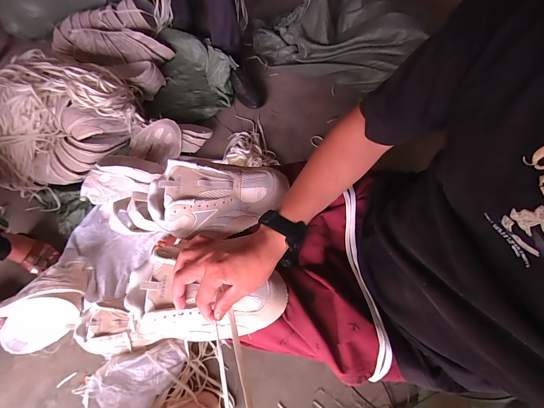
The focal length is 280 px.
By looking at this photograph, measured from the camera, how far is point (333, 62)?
1.047 metres

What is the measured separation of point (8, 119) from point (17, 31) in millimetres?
949

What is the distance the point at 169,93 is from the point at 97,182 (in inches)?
24.96

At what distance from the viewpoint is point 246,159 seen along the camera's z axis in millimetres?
1039

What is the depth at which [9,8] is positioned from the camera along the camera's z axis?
1.302m

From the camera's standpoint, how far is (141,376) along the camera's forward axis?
0.736 m

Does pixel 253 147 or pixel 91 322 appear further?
pixel 253 147

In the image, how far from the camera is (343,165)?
38.0 centimetres

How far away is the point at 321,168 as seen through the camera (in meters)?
0.374

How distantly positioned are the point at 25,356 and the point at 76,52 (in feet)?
3.940

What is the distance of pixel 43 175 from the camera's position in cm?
95.9

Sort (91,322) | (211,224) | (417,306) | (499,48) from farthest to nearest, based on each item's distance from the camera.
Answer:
(91,322), (211,224), (417,306), (499,48)

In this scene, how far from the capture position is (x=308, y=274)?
0.440 m

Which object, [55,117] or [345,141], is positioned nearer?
[345,141]

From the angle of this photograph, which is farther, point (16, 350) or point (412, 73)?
point (16, 350)

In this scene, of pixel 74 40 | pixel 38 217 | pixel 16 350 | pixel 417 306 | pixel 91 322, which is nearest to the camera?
pixel 417 306

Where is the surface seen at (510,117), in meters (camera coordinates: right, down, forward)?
(0.186, -0.068, 0.217)

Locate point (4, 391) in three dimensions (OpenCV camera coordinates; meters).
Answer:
(-0.751, 0.526, 0.778)

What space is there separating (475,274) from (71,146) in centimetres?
114.4

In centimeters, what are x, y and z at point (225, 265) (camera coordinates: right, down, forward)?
(-5.8, 7.6, 34.2)

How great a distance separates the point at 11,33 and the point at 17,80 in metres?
0.889

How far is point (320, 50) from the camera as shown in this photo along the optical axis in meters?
1.058

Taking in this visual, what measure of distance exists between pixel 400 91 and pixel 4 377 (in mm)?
1203
